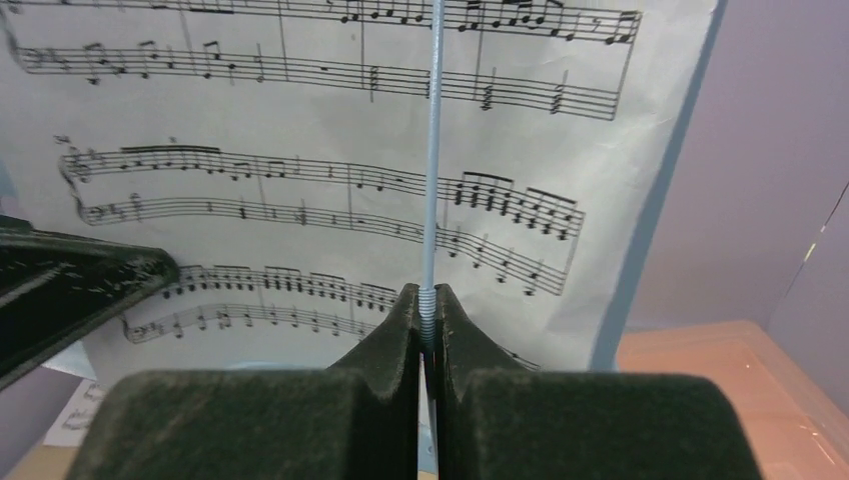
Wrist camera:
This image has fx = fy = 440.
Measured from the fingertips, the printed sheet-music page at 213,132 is 9.4 cm away.
